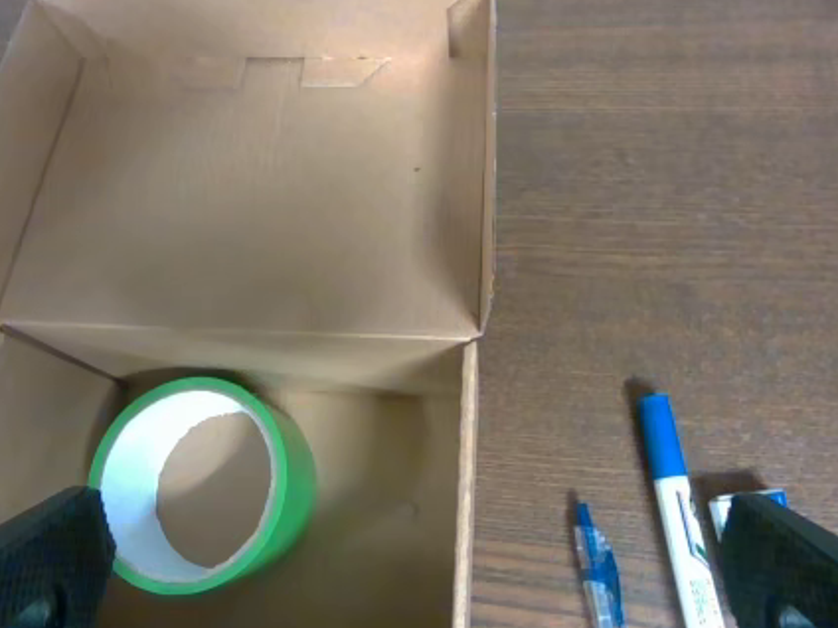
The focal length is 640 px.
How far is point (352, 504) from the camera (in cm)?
31.2
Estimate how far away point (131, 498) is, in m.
0.302
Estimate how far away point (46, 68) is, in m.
0.276
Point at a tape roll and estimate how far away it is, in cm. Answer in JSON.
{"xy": [188, 401], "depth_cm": 30.4}
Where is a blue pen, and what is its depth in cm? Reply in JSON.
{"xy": [601, 579], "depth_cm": 28.4}
